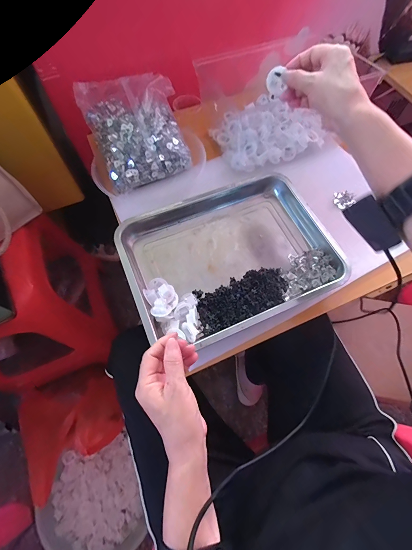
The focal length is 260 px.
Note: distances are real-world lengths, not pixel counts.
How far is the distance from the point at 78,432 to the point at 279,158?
2.847ft

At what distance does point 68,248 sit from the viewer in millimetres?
910

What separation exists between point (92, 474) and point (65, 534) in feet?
0.515

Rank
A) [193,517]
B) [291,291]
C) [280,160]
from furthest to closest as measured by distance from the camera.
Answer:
[280,160], [291,291], [193,517]

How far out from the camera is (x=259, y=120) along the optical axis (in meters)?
0.606

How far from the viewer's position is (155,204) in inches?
22.59

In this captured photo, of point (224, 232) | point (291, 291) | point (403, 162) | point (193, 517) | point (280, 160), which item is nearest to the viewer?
point (193, 517)

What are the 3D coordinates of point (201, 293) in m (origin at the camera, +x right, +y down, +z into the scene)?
(-0.008, 0.032, 0.474)

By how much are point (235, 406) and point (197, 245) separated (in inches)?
27.03

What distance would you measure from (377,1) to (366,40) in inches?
3.16

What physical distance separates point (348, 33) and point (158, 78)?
22.50 inches

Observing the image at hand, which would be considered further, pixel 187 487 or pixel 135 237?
pixel 135 237

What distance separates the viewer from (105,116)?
0.558 m

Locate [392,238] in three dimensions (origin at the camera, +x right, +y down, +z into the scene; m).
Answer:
(0.232, -0.046, 0.329)

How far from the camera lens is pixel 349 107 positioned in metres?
0.334

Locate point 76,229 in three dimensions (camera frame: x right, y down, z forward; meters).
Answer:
(-0.523, -0.183, 1.064)

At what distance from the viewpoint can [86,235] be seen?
1.086 metres

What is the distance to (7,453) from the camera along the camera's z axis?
980mm

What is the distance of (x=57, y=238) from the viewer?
86.7 cm

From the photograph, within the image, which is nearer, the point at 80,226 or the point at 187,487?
the point at 187,487

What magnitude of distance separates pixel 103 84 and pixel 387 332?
87.5 cm

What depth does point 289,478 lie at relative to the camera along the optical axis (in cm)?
34.4

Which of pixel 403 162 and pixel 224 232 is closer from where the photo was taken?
pixel 403 162
